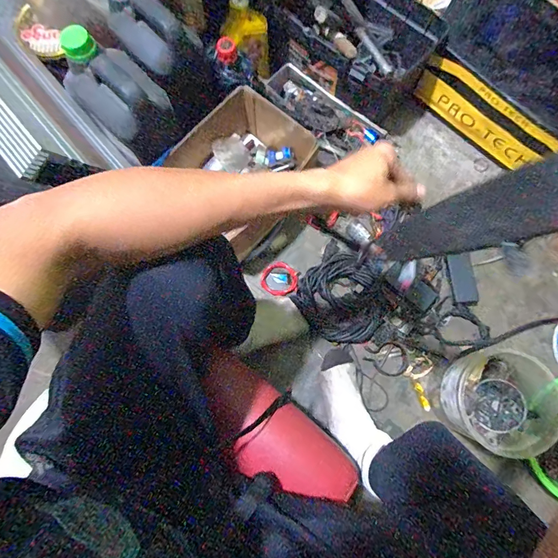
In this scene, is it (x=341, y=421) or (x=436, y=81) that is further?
(x=436, y=81)

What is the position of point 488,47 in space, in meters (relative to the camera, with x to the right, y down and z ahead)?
(0.410, -0.451, 0.717)

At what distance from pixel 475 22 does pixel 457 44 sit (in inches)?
1.91

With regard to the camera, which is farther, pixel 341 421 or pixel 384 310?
pixel 384 310

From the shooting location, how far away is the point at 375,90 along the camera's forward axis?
81.9 cm

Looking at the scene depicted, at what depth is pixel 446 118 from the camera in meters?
0.89

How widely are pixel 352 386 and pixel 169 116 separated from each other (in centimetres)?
62.0

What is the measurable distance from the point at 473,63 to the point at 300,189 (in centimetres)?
66.7

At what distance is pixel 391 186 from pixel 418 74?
623 mm

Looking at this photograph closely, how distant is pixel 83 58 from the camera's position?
1.962ft

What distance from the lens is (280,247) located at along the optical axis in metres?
0.84

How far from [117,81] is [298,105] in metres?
0.42

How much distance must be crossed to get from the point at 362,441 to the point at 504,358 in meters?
0.30

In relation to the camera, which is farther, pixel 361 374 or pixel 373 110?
pixel 373 110

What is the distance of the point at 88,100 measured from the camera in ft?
2.08

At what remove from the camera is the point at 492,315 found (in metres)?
0.82

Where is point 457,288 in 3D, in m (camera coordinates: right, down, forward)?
(0.392, 0.020, 0.805)

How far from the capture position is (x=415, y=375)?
76.8cm

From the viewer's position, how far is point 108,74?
1.929ft

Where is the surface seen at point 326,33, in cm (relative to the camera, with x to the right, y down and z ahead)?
(9.9, -50.7, 75.9)

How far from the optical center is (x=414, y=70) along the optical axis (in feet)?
2.69
